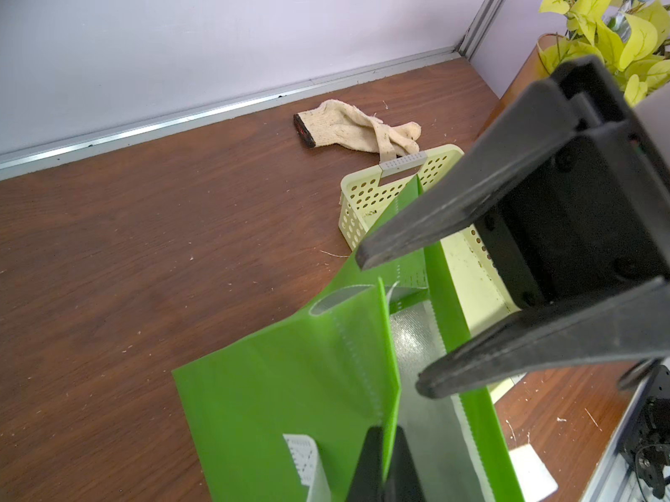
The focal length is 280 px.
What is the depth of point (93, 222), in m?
0.326
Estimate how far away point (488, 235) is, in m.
0.142
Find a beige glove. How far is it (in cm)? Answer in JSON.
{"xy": [357, 126], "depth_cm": 47.8}
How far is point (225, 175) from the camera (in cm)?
39.5
